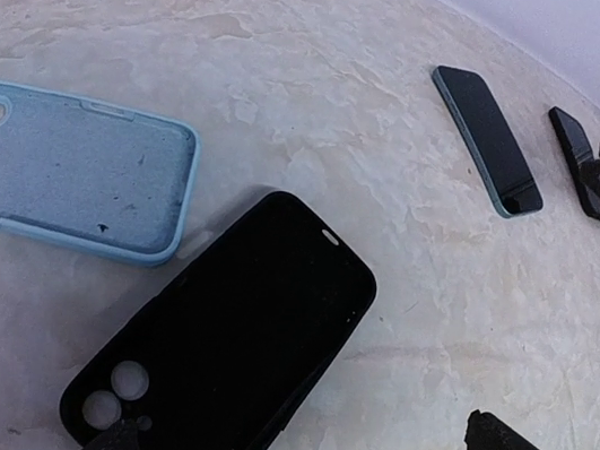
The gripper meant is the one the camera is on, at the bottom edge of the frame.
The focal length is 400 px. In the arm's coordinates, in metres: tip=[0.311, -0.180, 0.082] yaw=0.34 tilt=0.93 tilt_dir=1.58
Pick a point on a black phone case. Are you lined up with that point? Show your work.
Black phone case: at (301, 290)
Spot straight below the gripper: (234, 430)
Offset right in the picture ≈ 0.031 m
Offset up in the picture ≈ 0.066 m
Picture right, in the arm's axes = (cos(yaw), sin(yaw)) = (cos(0.34), sin(0.34)) = (0.943, 0.333)
Picture up, in the arm's axes = (-sin(yaw), cos(yaw)) = (-0.333, 0.943)
Move = offset right × picture right + offset up × picture up = 0.031 × (0.943, 0.333) + 0.066 × (-0.333, 0.943) = (0.007, 0.073) m
Goal = tip + move = (0.311, -0.180) + (0.007, 0.073) = (0.318, -0.107) m
Length of the move = √(0.007² + 0.073²) = 0.073 m
Lined up (within 0.02 m)? 0.073 ≥ 0.02, so no
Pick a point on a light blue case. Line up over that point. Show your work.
Light blue case: at (77, 172)
Spot straight below the gripper: (234, 430)
Offset right in the picture ≈ -0.083 m
Offset up in the picture ≈ 0.110 m
Picture right, in the arm's axes = (cos(yaw), sin(yaw)) = (cos(0.34), sin(0.34)) = (0.943, 0.333)
Picture up, in the arm's axes = (-sin(yaw), cos(yaw)) = (-0.333, 0.943)
Move = offset right × picture right + offset up × picture up = -0.083 × (0.943, 0.333) + 0.110 × (-0.333, 0.943) = (-0.115, 0.076) m
Goal = tip + move = (0.311, -0.180) + (-0.115, 0.076) = (0.196, -0.104) m
Length of the move = √((-0.115)² + 0.076²) = 0.138 m
Already lined up (within 0.02 m)? 0.138 ≥ 0.02, so no
